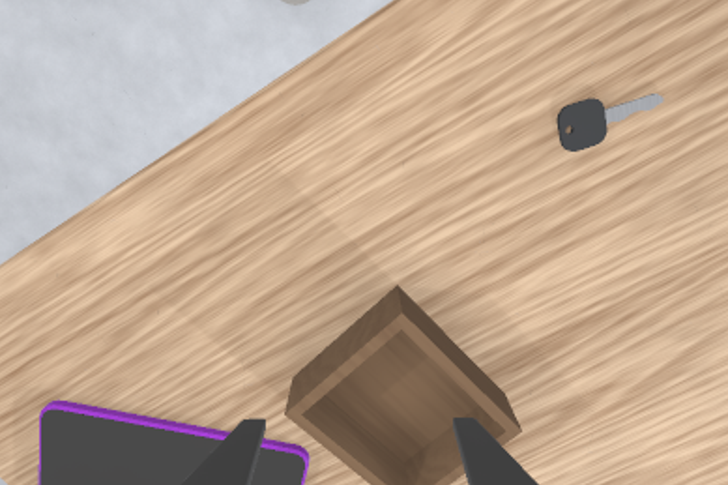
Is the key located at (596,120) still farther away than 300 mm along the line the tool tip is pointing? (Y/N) N
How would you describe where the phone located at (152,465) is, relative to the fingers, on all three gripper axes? 130 mm to the left, 112 mm down, 126 mm forward
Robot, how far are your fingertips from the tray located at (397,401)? about 151 mm
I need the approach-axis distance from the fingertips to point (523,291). about 132 mm
